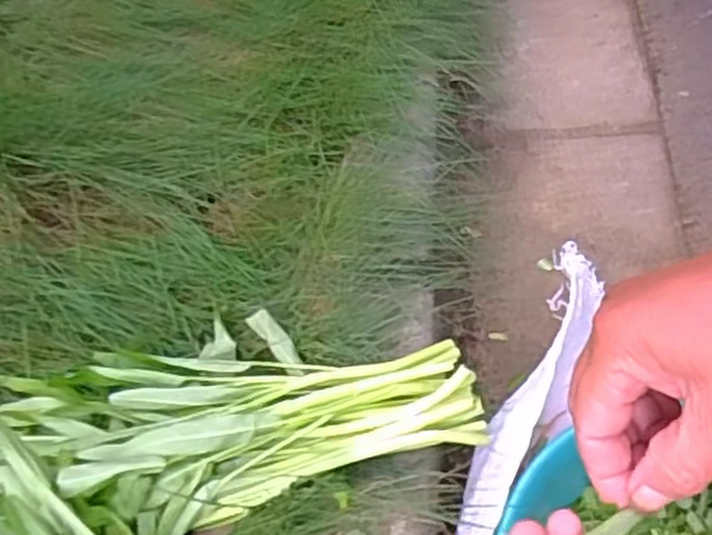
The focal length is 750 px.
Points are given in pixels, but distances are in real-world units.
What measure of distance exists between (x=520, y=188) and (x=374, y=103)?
0.738 ft

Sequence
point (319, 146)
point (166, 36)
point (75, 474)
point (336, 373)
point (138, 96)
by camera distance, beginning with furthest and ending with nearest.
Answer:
1. point (166, 36)
2. point (138, 96)
3. point (319, 146)
4. point (336, 373)
5. point (75, 474)

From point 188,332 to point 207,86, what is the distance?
309mm

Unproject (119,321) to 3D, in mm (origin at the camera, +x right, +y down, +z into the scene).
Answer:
(-204, 44, 732)

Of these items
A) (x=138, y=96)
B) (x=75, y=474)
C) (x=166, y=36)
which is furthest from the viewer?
(x=166, y=36)

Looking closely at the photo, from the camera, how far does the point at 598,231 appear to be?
0.792m

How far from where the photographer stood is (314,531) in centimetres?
53.3

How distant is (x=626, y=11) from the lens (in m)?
0.955

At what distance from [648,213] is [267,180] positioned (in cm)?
41.2

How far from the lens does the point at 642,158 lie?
0.829 m

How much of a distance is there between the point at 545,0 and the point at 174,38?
19.64 inches

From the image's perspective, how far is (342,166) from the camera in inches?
27.26

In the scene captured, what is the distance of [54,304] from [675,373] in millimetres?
619

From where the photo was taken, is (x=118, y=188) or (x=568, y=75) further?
(x=568, y=75)

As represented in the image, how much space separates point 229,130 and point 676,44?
1.906 feet

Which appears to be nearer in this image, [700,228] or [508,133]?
[700,228]

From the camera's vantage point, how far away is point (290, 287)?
65.4 centimetres

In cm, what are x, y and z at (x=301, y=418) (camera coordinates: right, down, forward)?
(-3.4, 10.5, 56.8)

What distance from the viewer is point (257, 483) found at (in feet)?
1.863

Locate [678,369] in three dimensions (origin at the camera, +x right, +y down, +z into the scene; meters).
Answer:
(0.111, 0.036, 0.249)

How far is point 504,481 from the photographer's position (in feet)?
1.857

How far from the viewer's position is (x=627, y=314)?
257mm

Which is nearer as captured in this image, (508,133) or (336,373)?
(336,373)
